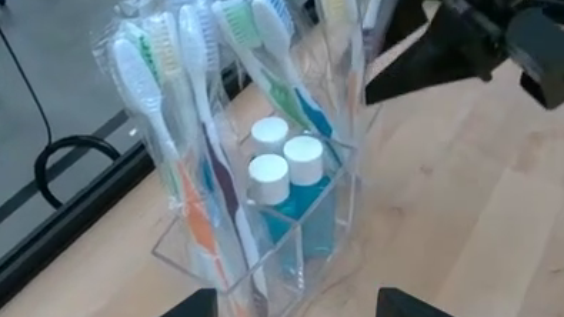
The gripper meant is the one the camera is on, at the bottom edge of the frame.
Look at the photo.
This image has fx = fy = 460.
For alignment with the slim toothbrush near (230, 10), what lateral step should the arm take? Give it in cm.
2.1 cm left, more or less.

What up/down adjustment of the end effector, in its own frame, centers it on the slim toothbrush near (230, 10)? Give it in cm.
The gripper should go 7.5 cm up.

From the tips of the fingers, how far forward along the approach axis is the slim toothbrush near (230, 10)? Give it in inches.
Roughly 5.4 in ahead of the tips.

